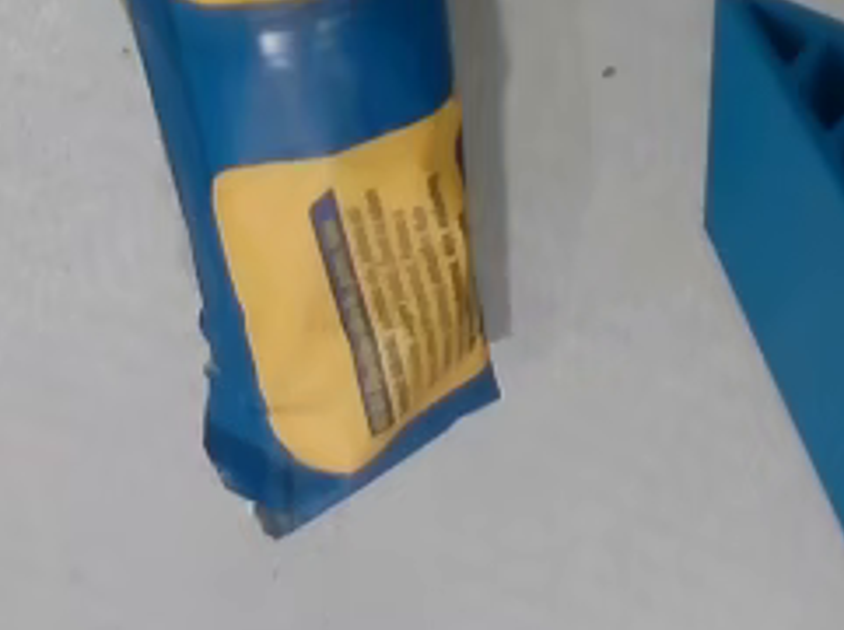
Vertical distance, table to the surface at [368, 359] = 0.03 metres
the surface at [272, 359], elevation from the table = 0.03 metres
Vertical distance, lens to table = 0.24 metres
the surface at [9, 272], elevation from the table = 0.00 metres
